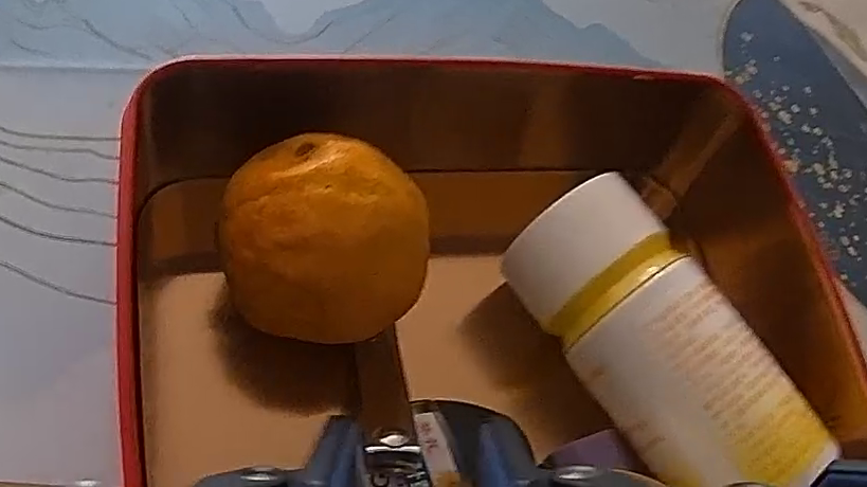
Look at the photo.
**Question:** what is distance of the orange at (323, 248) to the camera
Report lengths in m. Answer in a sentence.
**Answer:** The orange at (323, 248) sits 0.181 m from the camera.

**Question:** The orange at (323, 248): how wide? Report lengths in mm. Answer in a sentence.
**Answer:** The real-world width of the orange at (323, 248) is close to 52 mm.

